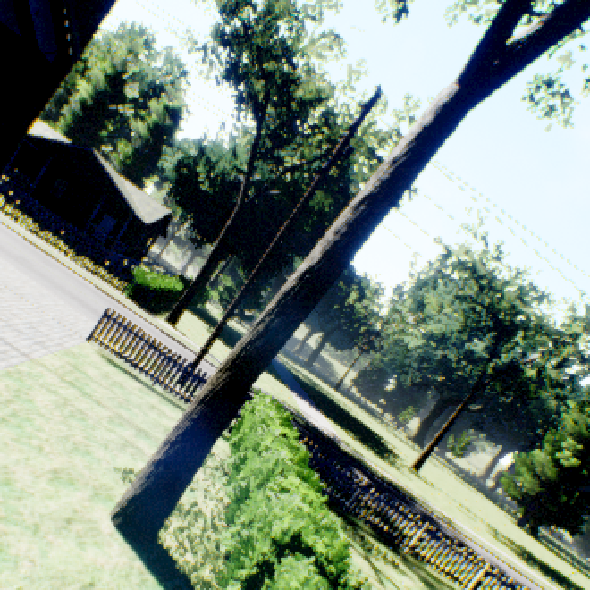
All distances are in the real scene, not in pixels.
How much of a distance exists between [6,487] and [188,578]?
294cm

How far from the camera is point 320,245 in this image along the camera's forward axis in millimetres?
8470

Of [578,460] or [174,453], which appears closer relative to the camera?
[174,453]

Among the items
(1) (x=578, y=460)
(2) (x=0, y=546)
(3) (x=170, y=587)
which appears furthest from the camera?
(1) (x=578, y=460)

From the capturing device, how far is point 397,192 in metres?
8.48

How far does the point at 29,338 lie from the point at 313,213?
2438 cm

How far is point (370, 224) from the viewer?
8428mm

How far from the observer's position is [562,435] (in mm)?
72500

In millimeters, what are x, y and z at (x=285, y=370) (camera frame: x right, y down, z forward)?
(-1272, 8438, 61800)

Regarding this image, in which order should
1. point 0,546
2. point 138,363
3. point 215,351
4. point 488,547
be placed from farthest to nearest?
point 215,351 → point 488,547 → point 138,363 → point 0,546

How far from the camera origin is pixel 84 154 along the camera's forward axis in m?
43.8

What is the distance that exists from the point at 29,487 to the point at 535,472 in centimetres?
7587

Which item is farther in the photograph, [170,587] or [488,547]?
[488,547]

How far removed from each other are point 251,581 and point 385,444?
51.4 meters

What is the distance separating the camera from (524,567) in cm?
3507

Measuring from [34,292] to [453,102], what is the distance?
1521 centimetres

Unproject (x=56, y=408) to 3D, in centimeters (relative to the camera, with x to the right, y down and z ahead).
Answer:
(-478, 226, 1073)

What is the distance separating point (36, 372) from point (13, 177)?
42134 mm

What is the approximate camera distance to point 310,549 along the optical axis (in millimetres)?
7069

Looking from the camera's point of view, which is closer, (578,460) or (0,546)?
(0,546)

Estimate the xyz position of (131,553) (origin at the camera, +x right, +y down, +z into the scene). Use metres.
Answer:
(-2.34, 3.70, 7.55)

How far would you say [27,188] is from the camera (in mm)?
48139

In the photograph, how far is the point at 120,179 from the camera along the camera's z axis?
51117mm
